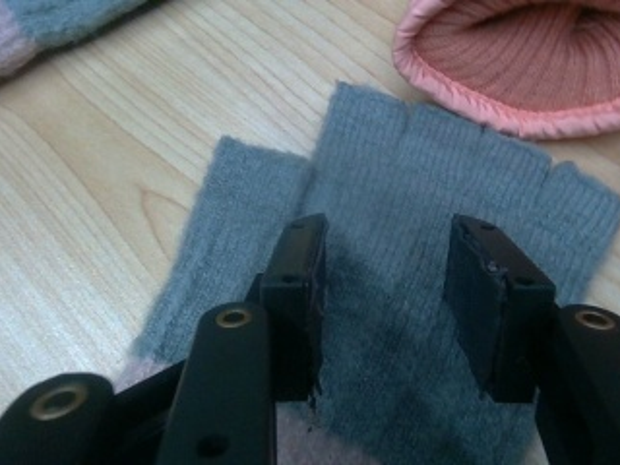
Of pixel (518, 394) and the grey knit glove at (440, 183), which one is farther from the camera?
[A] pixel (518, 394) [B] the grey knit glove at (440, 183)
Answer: B
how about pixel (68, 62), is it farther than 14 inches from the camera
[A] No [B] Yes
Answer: A
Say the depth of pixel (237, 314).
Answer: 3 inches.
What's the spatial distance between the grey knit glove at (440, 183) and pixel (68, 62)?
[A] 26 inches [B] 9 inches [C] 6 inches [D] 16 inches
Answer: C
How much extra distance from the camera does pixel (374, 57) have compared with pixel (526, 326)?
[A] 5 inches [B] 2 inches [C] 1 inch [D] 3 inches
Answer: D
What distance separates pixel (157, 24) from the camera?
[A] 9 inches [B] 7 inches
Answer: B
